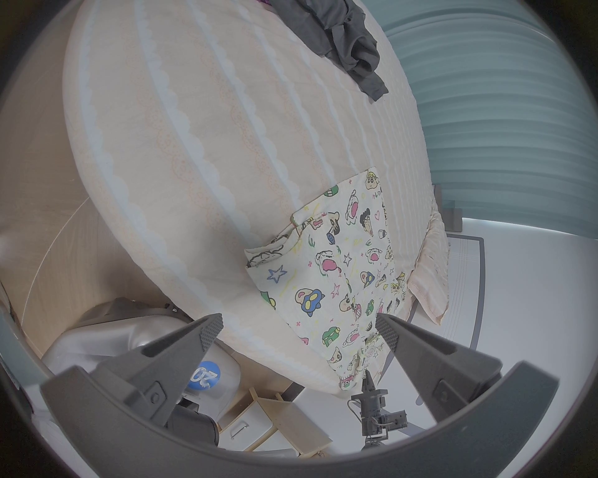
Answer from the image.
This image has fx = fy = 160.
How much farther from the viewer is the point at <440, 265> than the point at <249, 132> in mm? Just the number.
624

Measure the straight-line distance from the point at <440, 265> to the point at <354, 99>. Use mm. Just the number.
1011

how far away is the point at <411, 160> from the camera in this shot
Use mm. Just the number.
545

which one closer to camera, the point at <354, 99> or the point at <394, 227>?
point at <354, 99>

